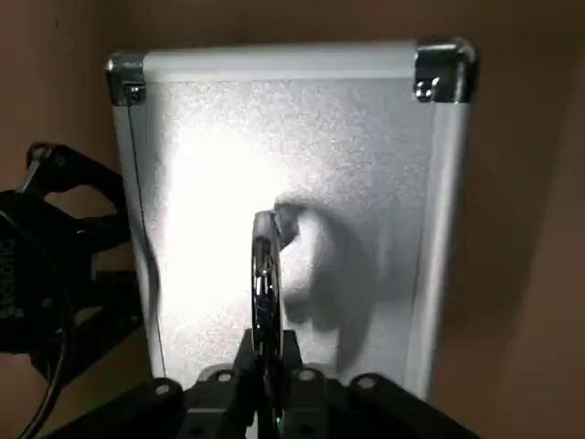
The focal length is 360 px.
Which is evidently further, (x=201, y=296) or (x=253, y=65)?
(x=201, y=296)

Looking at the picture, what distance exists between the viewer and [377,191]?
16.3cm

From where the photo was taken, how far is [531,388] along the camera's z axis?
31.4cm

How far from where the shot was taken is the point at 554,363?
11.91 inches

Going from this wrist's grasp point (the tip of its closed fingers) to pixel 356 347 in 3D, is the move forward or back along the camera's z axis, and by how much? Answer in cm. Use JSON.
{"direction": "forward", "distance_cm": 3.3}

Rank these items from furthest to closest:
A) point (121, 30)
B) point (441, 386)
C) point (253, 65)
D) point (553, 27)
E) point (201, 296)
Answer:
point (441, 386), point (121, 30), point (553, 27), point (201, 296), point (253, 65)

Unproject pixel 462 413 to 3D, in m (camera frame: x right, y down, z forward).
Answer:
(0.164, 0.187, 0.340)

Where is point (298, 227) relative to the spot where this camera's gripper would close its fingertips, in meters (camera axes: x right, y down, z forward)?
(0.011, -0.052, 0.019)

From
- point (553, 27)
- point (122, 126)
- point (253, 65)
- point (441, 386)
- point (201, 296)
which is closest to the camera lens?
point (253, 65)

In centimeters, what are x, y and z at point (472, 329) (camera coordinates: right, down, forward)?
(15.8, 9.6, 31.2)

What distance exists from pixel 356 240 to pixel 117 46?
0.294 m

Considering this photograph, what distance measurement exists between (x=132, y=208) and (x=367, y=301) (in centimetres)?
13.4

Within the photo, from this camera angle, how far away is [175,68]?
161mm

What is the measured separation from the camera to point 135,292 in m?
0.220

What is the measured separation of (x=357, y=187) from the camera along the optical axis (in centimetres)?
16.4

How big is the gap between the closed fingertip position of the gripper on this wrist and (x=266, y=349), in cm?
3.1

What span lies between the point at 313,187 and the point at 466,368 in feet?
0.869

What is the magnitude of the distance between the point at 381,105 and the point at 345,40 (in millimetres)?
148

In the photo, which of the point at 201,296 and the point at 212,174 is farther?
the point at 201,296

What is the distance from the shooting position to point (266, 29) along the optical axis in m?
0.283

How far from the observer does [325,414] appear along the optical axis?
0.084 meters

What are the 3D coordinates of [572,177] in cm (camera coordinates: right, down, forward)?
(20.5, -3.2, 25.8)

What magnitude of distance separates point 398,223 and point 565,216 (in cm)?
18.7

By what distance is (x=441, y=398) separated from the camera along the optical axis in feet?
1.118

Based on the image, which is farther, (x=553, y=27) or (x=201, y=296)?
(x=553, y=27)

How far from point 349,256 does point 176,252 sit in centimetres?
9.2

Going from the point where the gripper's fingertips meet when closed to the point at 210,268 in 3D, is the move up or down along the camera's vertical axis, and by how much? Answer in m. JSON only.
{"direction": "up", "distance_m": 0.029}
